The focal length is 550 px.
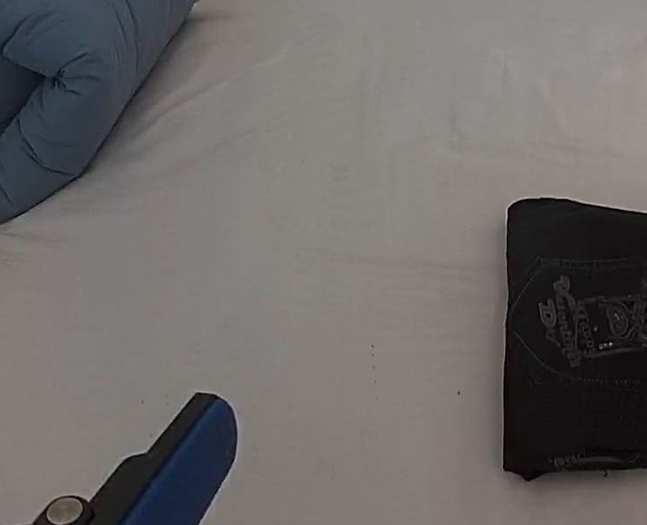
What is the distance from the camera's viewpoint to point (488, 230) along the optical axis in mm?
490

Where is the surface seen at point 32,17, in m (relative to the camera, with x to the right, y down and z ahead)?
(-0.382, -0.287, 0.566)

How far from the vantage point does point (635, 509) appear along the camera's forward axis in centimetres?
29.2

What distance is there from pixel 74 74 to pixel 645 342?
695 millimetres

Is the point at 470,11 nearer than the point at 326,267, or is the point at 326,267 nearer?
the point at 326,267

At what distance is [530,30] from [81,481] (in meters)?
0.85

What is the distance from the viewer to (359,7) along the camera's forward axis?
0.96 metres

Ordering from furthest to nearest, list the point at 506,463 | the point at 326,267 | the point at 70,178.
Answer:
the point at 70,178 > the point at 326,267 > the point at 506,463

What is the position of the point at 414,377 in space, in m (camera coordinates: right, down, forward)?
(0.066, 0.087, 0.401)

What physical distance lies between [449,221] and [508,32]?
1.489ft

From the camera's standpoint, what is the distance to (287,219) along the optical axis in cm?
55.8

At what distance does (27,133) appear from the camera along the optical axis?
2.067 ft

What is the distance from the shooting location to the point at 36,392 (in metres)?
0.45

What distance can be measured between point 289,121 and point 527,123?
0.30 meters

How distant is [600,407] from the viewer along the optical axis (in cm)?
32.7

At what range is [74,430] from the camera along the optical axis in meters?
0.42

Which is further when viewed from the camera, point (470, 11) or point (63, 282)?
point (470, 11)

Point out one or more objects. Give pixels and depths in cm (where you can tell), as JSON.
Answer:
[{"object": "rolled blue duvet", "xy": [33, 49]}, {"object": "white bed sheet", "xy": [370, 155], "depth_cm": 61.0}]
